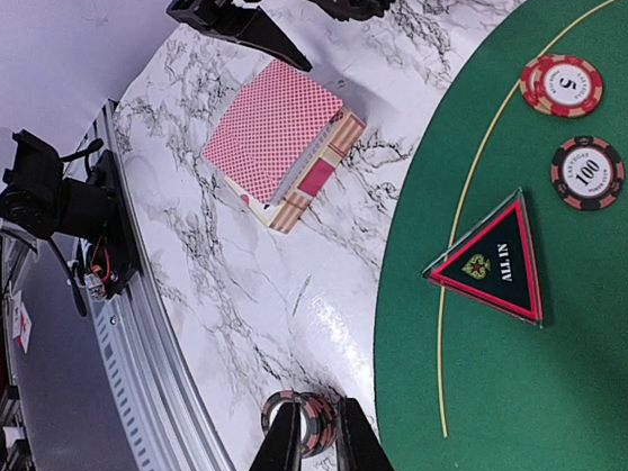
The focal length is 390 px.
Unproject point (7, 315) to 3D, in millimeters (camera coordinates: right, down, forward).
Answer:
(-654, 177, 638)

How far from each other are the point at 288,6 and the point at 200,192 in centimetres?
19.4

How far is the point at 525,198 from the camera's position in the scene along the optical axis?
17.9cm

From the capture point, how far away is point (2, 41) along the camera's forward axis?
0.352 m

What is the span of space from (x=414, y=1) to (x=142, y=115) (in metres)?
0.342

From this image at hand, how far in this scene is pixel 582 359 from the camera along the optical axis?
0.147 metres

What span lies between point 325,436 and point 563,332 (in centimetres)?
13.7

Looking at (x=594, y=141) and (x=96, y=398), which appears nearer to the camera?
(x=594, y=141)

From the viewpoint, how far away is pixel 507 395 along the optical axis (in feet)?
0.536

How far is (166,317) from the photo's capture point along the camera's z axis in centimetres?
31.6

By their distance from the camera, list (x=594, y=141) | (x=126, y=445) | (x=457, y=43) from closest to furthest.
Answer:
1. (x=594, y=141)
2. (x=457, y=43)
3. (x=126, y=445)

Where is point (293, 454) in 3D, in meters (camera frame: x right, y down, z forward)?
(-0.004, 0.045, 0.072)

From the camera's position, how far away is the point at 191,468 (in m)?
0.267

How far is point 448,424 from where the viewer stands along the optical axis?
17.5 centimetres

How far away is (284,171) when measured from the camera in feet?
0.742

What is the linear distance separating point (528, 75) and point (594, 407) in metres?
0.179

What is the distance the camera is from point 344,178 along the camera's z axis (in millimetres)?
246

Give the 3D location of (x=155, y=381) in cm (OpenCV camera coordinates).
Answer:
(-14.0, 13.1, 30.9)

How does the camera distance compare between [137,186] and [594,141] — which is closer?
[594,141]

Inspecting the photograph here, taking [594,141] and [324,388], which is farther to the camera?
[324,388]

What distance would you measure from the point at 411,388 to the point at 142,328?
0.258 metres

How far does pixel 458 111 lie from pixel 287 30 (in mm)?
187

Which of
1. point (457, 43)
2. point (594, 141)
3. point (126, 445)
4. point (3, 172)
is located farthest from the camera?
point (126, 445)
